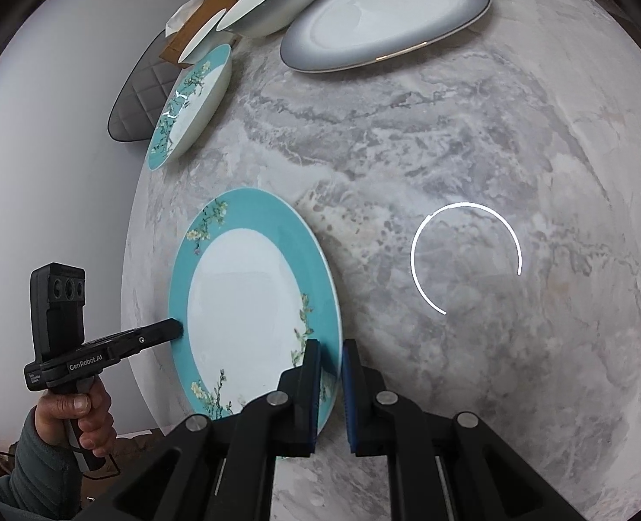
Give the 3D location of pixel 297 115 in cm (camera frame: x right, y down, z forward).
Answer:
(-1.7, -10.4, 16.9)

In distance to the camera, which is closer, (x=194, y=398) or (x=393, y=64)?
(x=393, y=64)

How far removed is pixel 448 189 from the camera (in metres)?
0.106

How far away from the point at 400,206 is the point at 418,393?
0.086m

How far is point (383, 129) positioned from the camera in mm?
129

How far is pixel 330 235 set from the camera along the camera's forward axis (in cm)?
13.9

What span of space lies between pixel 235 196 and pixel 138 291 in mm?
284

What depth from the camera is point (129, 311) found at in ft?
1.176

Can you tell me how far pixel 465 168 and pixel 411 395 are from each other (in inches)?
4.18

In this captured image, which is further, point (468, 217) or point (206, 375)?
point (206, 375)

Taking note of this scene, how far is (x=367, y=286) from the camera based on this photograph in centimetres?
12.3

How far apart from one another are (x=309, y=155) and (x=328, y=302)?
0.094 meters

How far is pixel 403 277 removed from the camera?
114 millimetres

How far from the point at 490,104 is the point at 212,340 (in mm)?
234

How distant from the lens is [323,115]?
0.508ft

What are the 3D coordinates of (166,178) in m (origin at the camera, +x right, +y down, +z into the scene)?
(-0.214, -0.116, 0.310)

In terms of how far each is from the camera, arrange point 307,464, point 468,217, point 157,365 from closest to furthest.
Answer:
point 468,217 < point 307,464 < point 157,365

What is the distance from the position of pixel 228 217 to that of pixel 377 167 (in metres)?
0.106

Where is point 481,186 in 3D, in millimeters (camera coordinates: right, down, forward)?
(70, -34, 97)

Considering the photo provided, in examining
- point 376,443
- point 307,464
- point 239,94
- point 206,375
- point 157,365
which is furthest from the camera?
point 157,365

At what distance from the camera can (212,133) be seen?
0.802ft

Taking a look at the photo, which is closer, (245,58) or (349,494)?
(349,494)

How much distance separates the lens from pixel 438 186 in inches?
4.29
